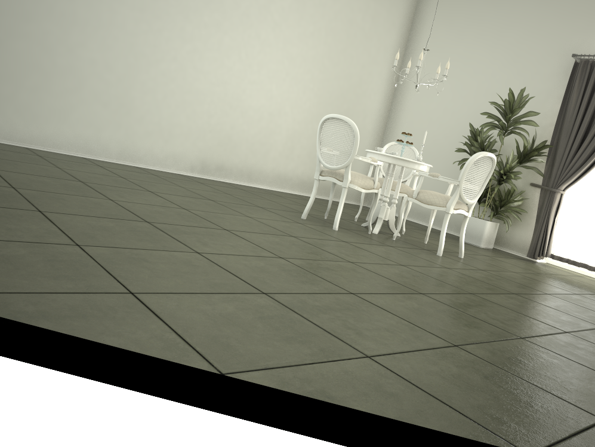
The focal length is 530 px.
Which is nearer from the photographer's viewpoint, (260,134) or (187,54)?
(187,54)

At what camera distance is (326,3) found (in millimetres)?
7353

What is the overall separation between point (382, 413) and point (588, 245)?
5.88 meters

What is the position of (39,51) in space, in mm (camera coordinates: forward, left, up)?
(5191, 2615, 1737)

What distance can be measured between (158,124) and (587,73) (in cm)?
526

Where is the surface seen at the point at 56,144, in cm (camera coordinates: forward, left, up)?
(556, 256, 83)

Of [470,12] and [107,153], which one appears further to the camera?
[470,12]

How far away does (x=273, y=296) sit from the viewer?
7.65 ft

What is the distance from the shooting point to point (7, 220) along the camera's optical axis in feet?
8.09

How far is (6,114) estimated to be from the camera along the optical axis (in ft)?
17.0

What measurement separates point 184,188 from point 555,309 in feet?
11.3

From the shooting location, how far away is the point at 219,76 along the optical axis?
657 centimetres

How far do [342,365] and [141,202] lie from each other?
8.27ft

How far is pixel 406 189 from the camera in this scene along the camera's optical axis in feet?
19.8

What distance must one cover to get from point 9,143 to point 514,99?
569cm

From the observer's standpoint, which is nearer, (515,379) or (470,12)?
(515,379)

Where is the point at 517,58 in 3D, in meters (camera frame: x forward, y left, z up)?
(7.22, -3.10, 2.31)

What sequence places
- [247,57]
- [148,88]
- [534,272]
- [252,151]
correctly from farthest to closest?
[252,151]
[247,57]
[148,88]
[534,272]

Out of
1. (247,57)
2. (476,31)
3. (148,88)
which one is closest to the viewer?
(148,88)

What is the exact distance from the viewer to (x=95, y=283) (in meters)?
1.93

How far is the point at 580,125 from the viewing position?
6377 millimetres

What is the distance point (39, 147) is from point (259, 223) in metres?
2.78

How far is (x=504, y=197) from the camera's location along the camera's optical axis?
688 centimetres
